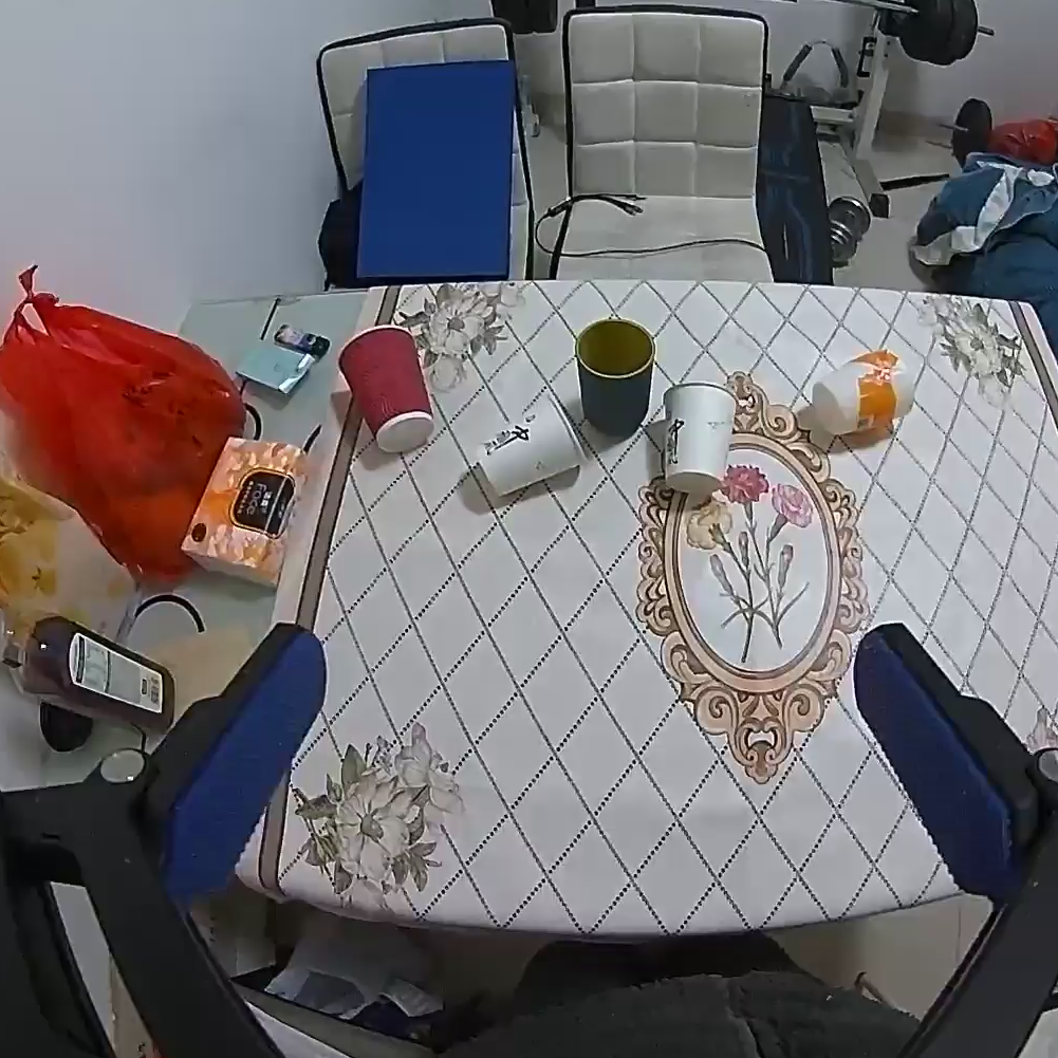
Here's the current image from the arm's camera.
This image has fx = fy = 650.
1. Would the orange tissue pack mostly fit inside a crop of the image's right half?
no
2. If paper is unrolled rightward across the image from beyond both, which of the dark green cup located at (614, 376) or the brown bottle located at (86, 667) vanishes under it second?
the dark green cup
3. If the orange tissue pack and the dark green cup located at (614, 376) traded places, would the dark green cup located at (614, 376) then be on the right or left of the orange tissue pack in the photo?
left
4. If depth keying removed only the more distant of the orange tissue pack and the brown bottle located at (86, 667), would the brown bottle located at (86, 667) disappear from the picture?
no
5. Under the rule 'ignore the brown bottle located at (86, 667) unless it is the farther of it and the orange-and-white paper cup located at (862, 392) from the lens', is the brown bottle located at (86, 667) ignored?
yes
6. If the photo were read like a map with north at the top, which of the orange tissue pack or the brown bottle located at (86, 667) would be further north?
the orange tissue pack
